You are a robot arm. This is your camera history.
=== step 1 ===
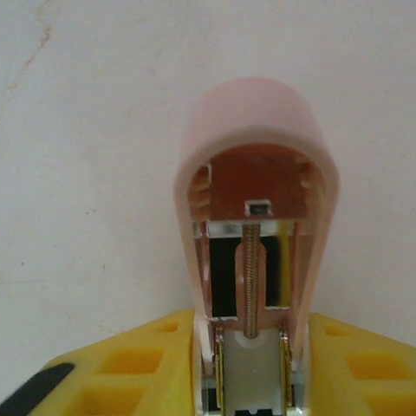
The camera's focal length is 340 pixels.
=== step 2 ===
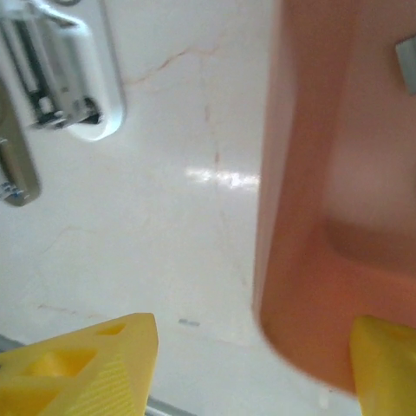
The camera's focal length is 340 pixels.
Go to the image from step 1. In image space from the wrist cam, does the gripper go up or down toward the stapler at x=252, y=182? Up, in the image.
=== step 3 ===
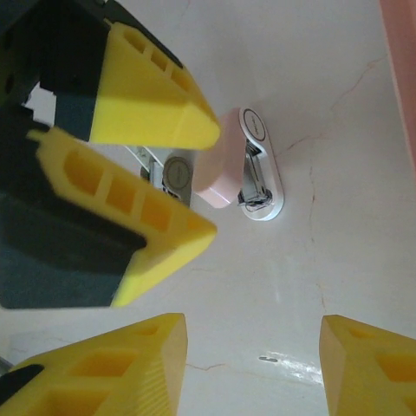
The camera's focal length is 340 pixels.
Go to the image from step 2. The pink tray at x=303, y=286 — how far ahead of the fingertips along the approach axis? 1.8 cm from the fingertips.
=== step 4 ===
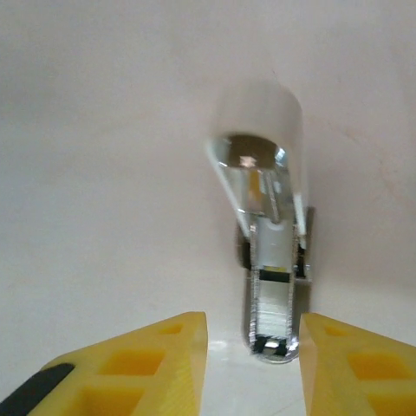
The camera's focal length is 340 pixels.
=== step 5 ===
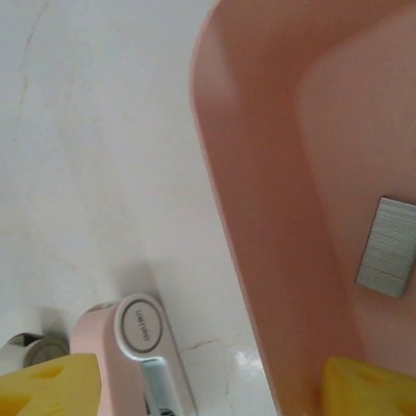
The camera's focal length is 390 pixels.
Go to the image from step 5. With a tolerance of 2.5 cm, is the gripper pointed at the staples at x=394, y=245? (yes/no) No.
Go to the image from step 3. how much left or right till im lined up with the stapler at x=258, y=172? Roughly 0.3 cm to the right for the stapler at x=258, y=172.
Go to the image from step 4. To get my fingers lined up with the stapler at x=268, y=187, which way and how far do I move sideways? Something like 0.4 cm to the right.
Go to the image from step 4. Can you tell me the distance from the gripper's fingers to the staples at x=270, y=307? The staples at x=270, y=307 are 3.5 cm away.
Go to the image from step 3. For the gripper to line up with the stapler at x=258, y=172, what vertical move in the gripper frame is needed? Approximately 0.1 cm up.
